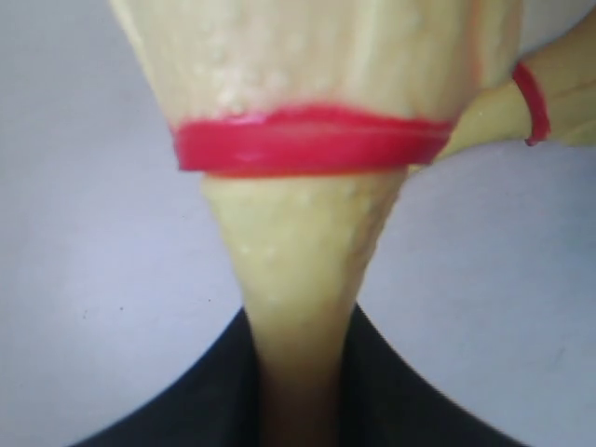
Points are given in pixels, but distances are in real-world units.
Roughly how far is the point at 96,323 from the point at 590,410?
0.346 m

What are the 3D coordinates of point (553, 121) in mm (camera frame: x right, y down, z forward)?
(134, -42, 242)

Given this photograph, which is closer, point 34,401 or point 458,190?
point 458,190

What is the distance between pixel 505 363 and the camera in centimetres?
31.1

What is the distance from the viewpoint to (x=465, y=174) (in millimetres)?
304

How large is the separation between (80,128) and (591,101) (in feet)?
1.036

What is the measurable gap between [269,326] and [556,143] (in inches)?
11.17

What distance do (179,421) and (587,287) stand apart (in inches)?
12.44

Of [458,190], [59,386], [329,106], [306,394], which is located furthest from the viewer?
[59,386]

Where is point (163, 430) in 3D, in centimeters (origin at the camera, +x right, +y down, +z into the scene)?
(-1.8, 3.0, 6.2)

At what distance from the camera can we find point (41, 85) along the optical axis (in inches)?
12.87

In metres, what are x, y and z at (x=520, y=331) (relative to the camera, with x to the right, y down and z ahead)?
(0.149, 0.086, 0.308)

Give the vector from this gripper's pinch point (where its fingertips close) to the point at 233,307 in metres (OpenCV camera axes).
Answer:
(-0.047, 0.043, 0.205)

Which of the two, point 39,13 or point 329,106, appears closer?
point 329,106

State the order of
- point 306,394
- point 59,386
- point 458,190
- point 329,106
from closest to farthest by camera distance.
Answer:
point 329,106, point 306,394, point 458,190, point 59,386

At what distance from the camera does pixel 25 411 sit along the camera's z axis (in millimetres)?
345

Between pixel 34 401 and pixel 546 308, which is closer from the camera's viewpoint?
pixel 546 308

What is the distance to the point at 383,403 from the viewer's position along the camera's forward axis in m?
0.070

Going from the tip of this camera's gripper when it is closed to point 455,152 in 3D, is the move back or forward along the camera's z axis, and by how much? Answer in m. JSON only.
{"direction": "forward", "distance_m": 0.160}

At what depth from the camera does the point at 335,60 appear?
6.0 centimetres

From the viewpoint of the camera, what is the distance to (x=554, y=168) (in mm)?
299

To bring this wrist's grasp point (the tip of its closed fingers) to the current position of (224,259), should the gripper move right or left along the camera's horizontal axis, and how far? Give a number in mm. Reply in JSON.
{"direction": "left", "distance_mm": 52}

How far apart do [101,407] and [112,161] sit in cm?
18.0

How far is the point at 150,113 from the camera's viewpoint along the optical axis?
0.321 metres

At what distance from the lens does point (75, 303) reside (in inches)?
13.20

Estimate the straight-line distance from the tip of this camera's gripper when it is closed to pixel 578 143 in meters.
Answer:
0.207

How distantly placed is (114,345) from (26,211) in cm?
11.6
